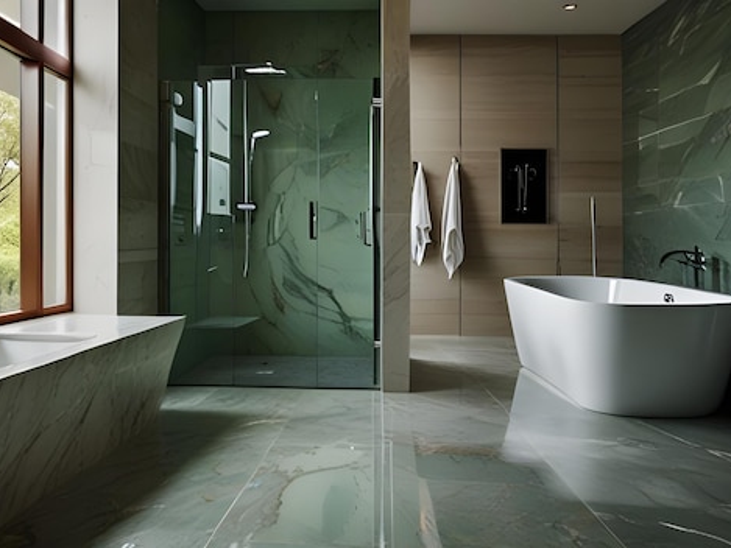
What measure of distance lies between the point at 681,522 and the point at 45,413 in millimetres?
2087

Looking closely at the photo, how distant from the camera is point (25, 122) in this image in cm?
340

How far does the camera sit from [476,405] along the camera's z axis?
385 cm

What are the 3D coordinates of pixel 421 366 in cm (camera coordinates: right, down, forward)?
(42, 70, 505)

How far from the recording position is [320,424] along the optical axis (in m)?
3.37

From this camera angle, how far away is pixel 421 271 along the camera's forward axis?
20.8ft

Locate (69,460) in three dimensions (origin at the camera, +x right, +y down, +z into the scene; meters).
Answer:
(-1.09, 0.68, 2.35)

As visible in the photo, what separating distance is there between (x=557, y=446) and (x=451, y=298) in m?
3.30

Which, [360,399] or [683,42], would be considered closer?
[360,399]

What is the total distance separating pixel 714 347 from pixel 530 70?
3.63m

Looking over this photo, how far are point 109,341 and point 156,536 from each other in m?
0.85

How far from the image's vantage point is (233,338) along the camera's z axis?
4316 mm

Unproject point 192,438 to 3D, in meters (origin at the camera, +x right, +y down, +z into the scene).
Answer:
(-0.81, 0.77, 3.05)

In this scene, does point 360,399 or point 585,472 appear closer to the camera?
point 585,472

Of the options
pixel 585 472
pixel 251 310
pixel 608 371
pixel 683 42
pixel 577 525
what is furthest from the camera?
pixel 683 42

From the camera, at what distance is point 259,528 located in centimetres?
204

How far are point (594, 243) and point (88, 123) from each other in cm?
450

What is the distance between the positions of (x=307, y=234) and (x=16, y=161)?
1.76 m

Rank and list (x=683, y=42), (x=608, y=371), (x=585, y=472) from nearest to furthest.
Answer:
(x=585, y=472)
(x=608, y=371)
(x=683, y=42)

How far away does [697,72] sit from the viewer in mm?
4808

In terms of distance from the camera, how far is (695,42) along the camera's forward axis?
4.87 meters

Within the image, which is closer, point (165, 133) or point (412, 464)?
point (412, 464)

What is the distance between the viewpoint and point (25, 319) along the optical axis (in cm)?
335
